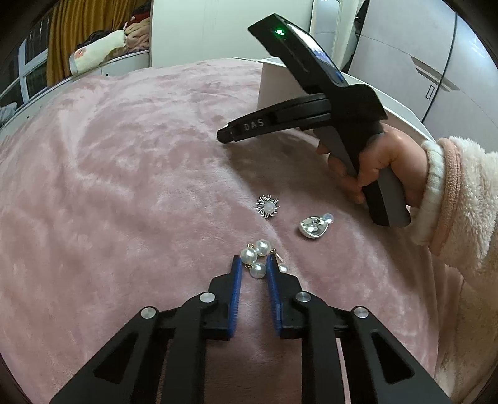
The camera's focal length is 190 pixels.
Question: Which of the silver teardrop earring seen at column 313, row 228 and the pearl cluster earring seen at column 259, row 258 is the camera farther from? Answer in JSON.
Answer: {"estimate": "silver teardrop earring"}

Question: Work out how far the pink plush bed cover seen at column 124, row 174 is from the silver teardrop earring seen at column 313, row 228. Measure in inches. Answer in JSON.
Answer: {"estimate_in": 6}

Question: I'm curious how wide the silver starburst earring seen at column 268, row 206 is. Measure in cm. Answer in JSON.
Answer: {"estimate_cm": 2}

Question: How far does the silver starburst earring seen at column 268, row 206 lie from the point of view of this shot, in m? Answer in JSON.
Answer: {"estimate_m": 0.16}

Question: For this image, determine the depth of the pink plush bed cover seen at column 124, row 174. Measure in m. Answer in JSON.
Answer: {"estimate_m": 0.13}

